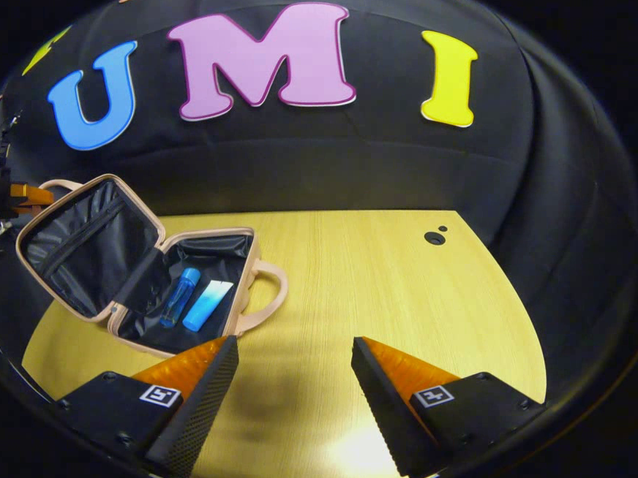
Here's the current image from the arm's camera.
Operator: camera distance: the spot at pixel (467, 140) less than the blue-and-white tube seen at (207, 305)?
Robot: no
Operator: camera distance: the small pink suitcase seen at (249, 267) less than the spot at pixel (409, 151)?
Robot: yes
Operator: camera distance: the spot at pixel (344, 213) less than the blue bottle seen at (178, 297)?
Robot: no
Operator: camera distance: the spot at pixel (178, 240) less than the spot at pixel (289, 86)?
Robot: no
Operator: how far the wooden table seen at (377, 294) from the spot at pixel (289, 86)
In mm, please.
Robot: 479 millimetres
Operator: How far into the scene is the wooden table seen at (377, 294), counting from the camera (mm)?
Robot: 416 millimetres
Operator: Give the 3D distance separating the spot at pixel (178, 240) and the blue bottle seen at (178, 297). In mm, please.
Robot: 172 millimetres
